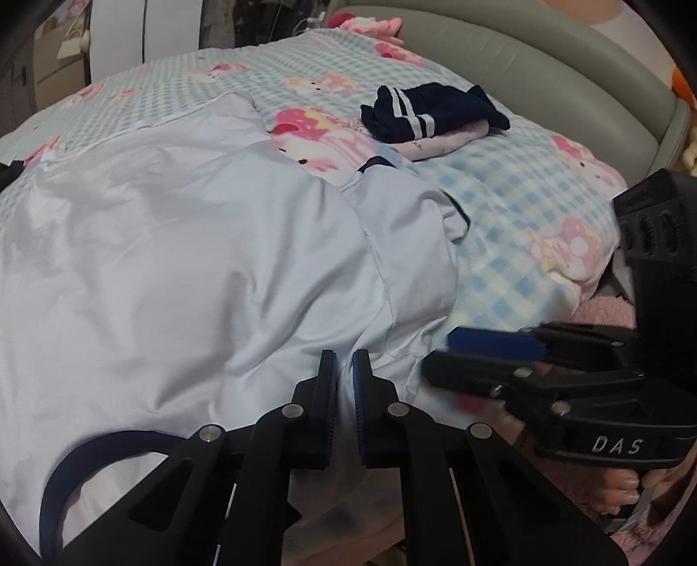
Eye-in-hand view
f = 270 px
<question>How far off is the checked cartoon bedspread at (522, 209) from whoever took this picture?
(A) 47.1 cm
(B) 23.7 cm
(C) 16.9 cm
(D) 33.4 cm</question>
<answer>B</answer>
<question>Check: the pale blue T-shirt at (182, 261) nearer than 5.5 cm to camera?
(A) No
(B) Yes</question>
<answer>A</answer>
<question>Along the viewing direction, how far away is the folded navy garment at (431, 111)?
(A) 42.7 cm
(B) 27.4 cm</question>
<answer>B</answer>
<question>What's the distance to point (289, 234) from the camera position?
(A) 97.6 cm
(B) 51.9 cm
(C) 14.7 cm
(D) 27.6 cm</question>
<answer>C</answer>
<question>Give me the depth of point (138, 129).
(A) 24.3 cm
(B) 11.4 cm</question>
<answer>A</answer>
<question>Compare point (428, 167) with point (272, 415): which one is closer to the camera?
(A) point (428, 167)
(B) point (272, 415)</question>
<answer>B</answer>
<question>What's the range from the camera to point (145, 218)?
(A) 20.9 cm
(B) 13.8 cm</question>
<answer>B</answer>
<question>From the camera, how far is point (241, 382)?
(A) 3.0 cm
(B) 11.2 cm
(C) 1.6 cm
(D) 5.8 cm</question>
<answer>B</answer>
